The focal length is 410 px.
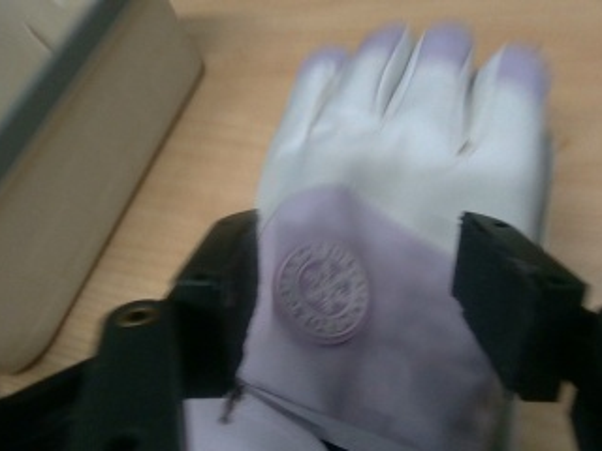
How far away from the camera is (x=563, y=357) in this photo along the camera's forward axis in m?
0.068

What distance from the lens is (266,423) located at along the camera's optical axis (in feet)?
0.347

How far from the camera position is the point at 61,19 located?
34.0cm

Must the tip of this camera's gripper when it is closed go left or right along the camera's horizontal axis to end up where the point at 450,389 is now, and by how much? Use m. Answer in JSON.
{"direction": "right", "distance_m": 0.020}

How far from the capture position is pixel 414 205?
0.372 feet

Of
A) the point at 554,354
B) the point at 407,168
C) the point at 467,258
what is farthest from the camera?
the point at 407,168

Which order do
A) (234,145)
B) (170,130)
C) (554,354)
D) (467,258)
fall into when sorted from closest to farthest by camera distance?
(554,354) → (467,258) → (234,145) → (170,130)

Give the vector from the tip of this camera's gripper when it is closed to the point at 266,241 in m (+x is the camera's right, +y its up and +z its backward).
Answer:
(-0.023, 0.002, -0.007)

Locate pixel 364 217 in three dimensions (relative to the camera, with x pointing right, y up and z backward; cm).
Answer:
(2.0, 0.3, -12.7)

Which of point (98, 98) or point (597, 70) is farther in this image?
point (98, 98)

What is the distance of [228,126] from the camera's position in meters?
0.269

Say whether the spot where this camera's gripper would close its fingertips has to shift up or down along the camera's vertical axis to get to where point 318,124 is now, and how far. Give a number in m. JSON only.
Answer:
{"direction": "up", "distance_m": 0.044}

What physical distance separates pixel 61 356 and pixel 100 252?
2.40 inches

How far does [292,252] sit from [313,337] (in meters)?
0.023

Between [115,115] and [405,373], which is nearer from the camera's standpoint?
[405,373]

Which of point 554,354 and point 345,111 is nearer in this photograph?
point 554,354

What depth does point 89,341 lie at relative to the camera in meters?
0.225

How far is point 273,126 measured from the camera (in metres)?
0.256

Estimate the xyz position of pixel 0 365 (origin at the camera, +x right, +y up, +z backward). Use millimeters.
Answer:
(-153, -72, -214)

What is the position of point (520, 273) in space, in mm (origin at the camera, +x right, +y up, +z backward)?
(38, -8, -70)

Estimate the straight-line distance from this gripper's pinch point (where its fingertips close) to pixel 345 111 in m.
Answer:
0.065

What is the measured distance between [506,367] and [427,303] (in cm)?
2.8

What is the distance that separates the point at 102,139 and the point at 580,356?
0.242 metres

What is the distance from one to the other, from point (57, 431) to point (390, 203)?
10.0 centimetres

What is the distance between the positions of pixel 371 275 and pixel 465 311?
0.081ft

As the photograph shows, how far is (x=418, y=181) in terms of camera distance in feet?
0.439

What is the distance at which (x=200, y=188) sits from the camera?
25.1 centimetres
